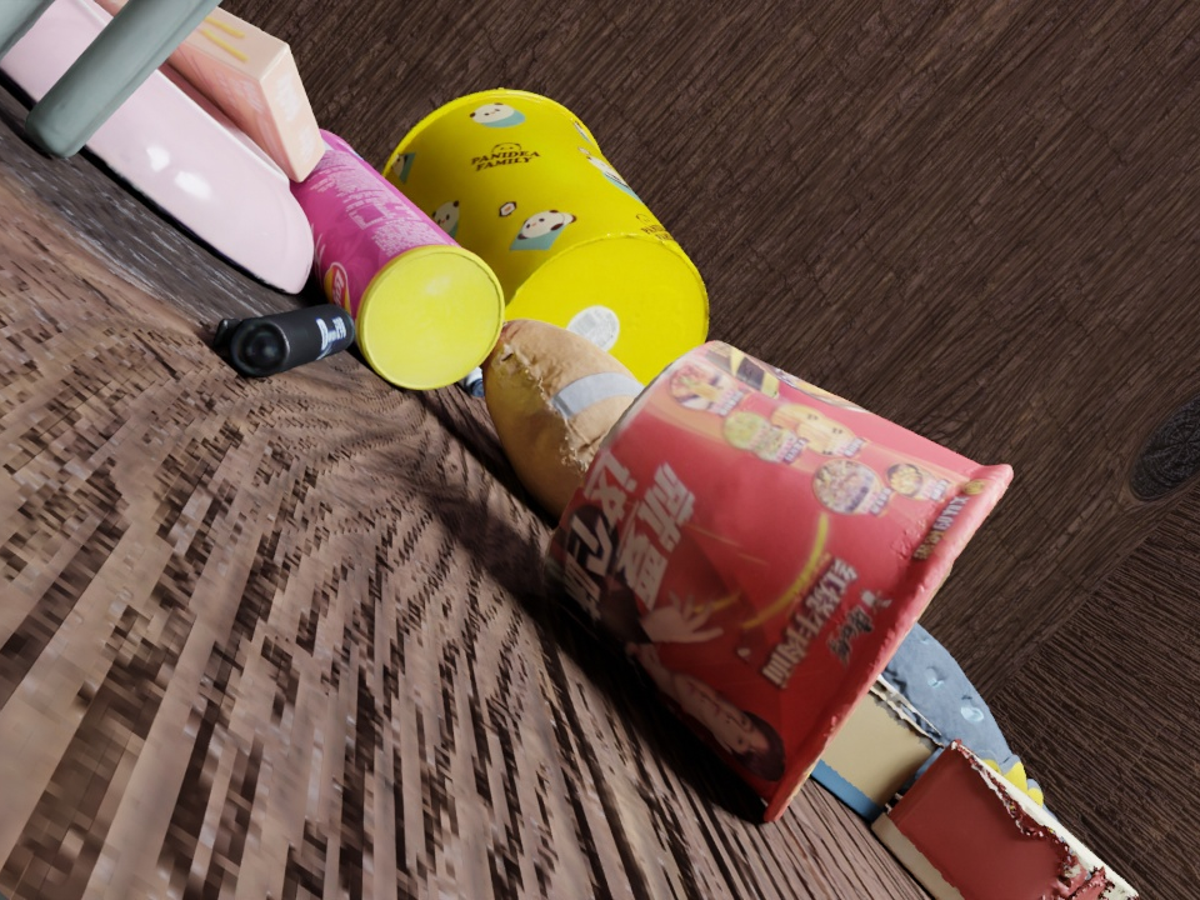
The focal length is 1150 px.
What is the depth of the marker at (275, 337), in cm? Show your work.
Edge pixels: (214, 346), (354, 325)
Physical size across the line of sight ≈ 4.8 cm
Size in the image = √((354 - 214)² + (346 - 325)²) = 142 px
Distance from the camera = focal length × physical size / size in the image = 1150 × 4.8 / 142 = 38.9 cm
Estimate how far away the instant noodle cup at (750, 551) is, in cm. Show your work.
Edge pixels: (1001, 466), (765, 820)
Physical size across the line of sight ≈ 14.4 cm
Size in the image = √((1001 - 765)² + (820 - 466)²) = 425 px
Distance from the camera = focal length × physical size / size in the image = 1150 × 14.4 / 425 = 39.0 cm
